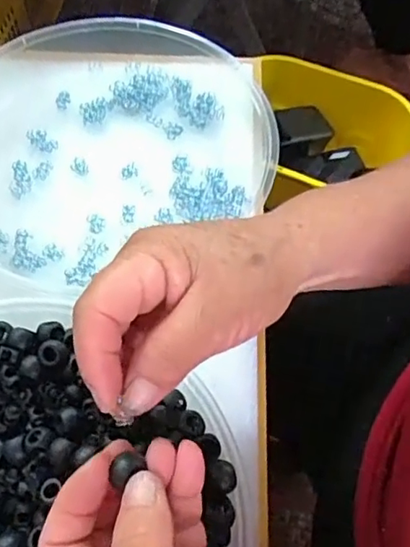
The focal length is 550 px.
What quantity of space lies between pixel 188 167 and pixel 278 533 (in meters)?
0.590

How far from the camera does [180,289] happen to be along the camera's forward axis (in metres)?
0.222

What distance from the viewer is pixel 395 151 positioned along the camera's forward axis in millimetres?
751

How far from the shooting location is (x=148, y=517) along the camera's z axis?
19.9 centimetres

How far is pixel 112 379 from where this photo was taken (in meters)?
0.212

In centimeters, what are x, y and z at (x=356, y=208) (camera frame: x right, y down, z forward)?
(7.2, -3.2, 27.4)

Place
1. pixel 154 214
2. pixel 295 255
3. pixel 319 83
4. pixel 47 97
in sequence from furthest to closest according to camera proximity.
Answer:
pixel 319 83, pixel 47 97, pixel 154 214, pixel 295 255

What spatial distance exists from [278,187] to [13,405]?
41.1cm

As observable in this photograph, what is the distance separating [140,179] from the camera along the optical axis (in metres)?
0.397

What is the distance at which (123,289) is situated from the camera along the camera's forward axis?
0.212 metres

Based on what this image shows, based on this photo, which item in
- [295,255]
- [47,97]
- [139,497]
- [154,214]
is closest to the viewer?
[139,497]

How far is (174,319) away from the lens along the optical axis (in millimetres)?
218

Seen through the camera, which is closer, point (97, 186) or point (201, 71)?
point (97, 186)

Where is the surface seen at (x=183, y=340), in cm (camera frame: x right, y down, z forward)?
(-0.9, 2.6, 21.6)

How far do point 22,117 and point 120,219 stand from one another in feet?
0.411

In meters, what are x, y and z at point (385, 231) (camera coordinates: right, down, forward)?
(0.087, -0.021, 0.282)

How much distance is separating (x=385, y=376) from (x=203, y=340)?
38.0cm

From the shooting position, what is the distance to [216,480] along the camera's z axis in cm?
26.5

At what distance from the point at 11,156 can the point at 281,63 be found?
423 mm

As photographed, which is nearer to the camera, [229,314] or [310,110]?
[229,314]

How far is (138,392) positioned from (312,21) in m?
1.385

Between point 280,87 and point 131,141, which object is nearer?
point 131,141

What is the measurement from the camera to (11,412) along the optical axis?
0.288 metres
